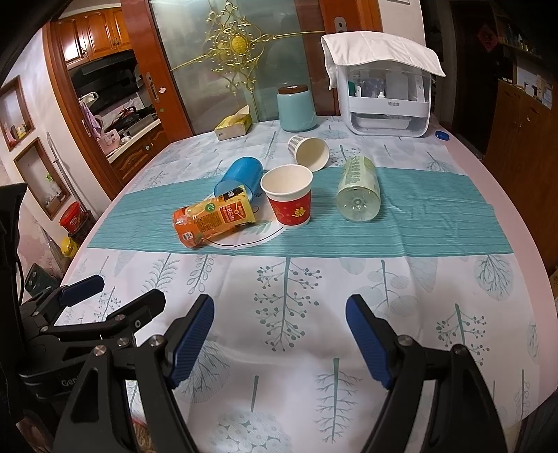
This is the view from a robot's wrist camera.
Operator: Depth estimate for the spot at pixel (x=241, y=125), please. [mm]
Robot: Approximately 594 mm
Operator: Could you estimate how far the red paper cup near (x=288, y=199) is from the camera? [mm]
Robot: Approximately 263 mm
